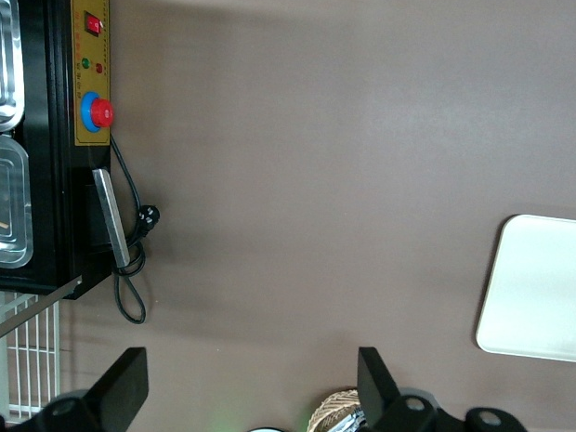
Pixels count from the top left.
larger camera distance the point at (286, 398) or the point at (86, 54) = the point at (286, 398)
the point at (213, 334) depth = 65.6 cm
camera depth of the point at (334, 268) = 62.0 cm
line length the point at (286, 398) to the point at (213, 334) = 18.7 cm
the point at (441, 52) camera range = 54.5 cm
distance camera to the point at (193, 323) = 65.2 cm
